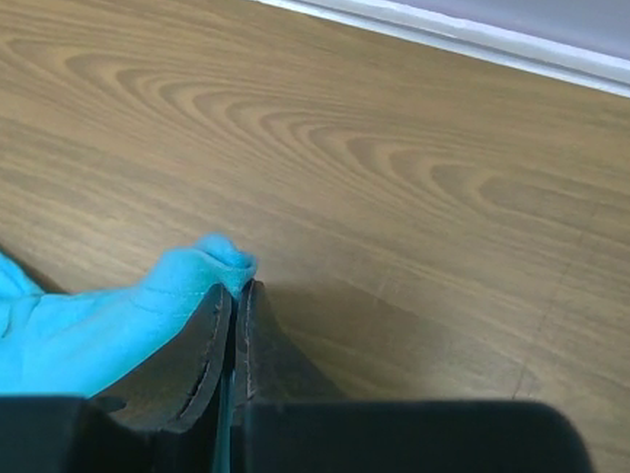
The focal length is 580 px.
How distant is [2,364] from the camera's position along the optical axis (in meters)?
0.291

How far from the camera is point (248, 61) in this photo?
301 millimetres

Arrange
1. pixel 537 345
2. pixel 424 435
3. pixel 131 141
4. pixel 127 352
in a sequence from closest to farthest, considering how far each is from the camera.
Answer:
1. pixel 424 435
2. pixel 537 345
3. pixel 127 352
4. pixel 131 141

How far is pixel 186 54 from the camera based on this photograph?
0.307m

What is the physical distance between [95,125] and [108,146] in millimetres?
15

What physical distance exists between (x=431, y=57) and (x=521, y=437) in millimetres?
275

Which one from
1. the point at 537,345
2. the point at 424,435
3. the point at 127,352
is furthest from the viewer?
the point at 127,352

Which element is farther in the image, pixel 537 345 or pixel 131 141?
pixel 131 141

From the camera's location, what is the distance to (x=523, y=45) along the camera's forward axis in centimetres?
28.2

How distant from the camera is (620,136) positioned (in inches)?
10.49

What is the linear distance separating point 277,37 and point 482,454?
29.4cm

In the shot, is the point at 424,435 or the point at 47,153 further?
the point at 47,153

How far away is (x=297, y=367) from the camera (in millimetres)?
90

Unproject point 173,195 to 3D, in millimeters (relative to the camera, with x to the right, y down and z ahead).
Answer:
(-74, -21, 293)

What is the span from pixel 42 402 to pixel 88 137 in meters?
0.303

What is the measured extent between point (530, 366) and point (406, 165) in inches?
4.08

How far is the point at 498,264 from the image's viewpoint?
264 millimetres

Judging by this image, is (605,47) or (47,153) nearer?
(605,47)

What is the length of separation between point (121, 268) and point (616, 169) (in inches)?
9.38

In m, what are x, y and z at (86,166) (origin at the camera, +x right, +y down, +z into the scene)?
(-0.125, -0.038, 0.304)

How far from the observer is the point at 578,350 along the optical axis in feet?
0.832

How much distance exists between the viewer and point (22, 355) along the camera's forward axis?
0.955 ft

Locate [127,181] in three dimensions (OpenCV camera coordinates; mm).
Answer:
(-100, -30, 299)
